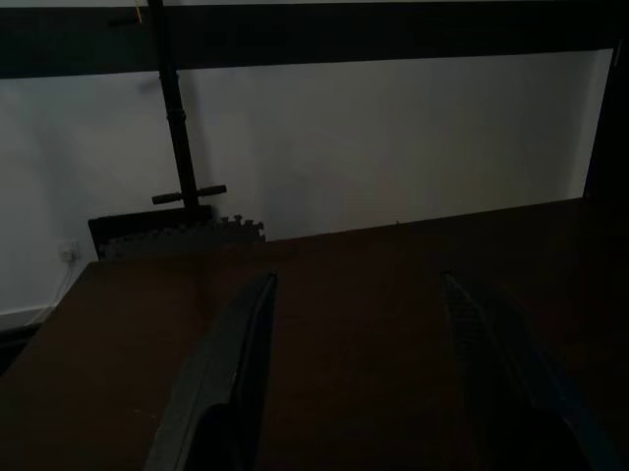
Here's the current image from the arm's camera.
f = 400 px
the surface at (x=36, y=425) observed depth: 0.308 m
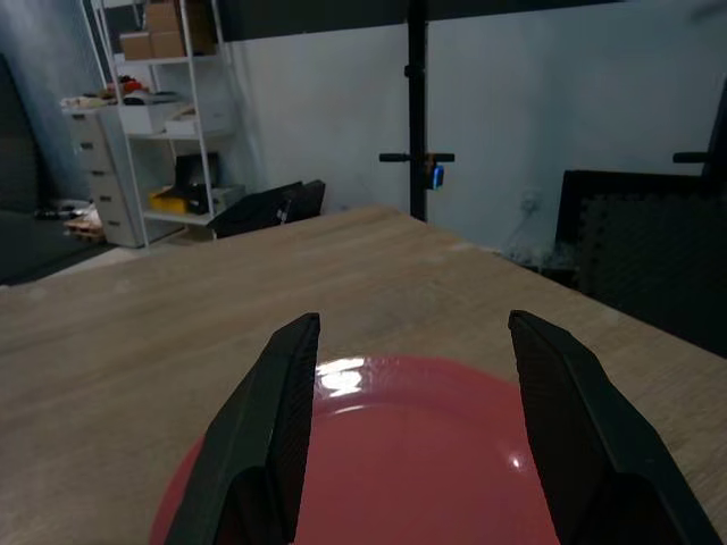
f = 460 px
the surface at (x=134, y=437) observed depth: 0.265 m
